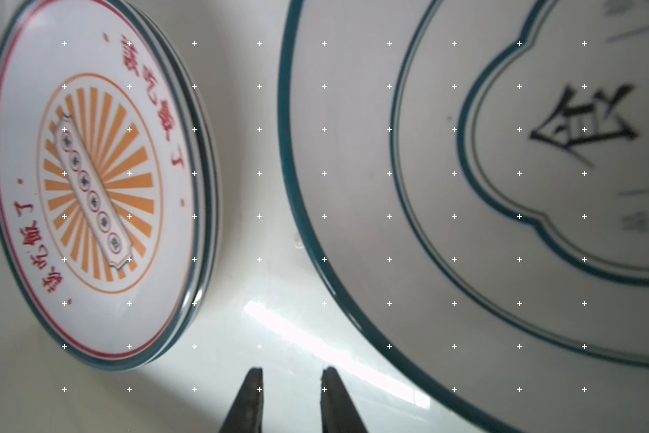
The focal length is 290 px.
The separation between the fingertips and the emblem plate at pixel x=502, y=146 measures 4in.
